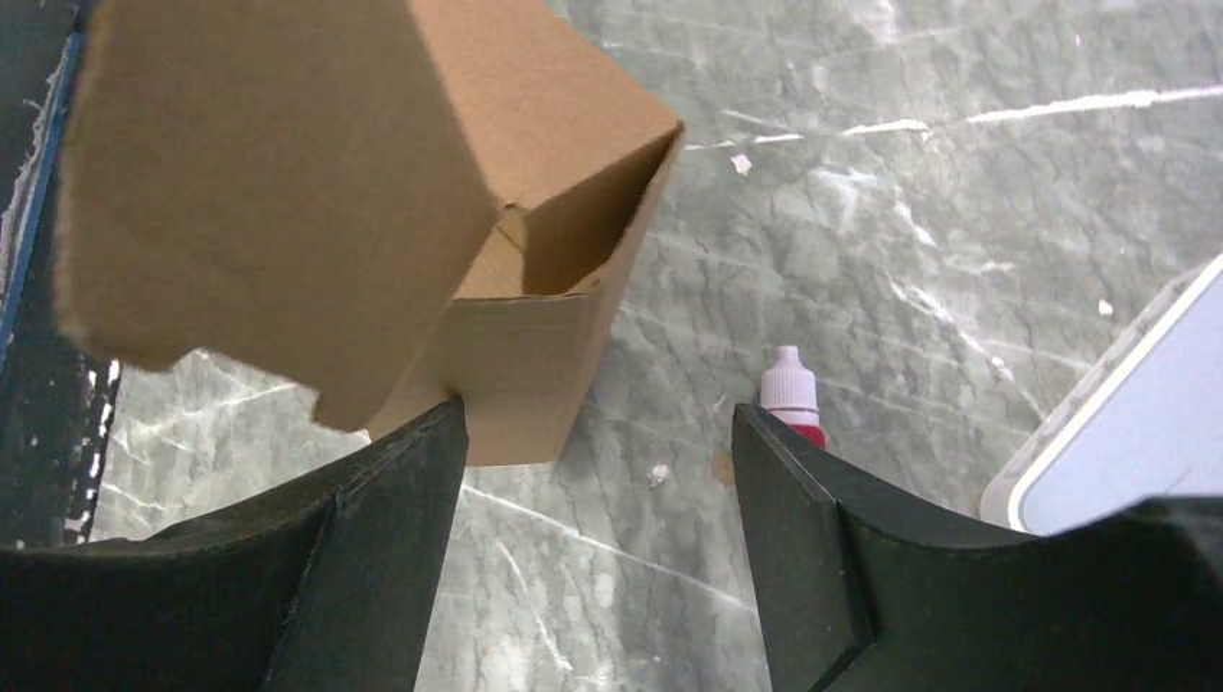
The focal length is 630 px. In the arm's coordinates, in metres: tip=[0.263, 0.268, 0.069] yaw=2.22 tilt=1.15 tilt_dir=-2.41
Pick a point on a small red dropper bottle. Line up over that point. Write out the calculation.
Small red dropper bottle: pixel (788, 382)
Where the gripper would land: (640, 447)
Offset right in the picture ~ 0.048 m
Offset up in the picture ~ 0.017 m
Picture right, in the arm's axes = (cos(yaw), sin(yaw)) = (cos(2.22), sin(2.22)) = (-0.605, 0.797)
Picture up, in the arm's axes = (-sin(yaw), cos(yaw)) = (-0.797, -0.605)
Move = offset right * picture right + offset up * picture up = 0.048 * (-0.605, 0.797) + 0.017 * (-0.797, -0.605) = (-0.043, 0.028) m
New position = tip + move = (0.263, 0.268) + (-0.043, 0.028) = (0.220, 0.296) m
Distance to move = sqrt((-0.043)**2 + 0.028**2) = 0.051 m
Lined up before moving (within 0.02 m)? 0.051 >= 0.02, so no
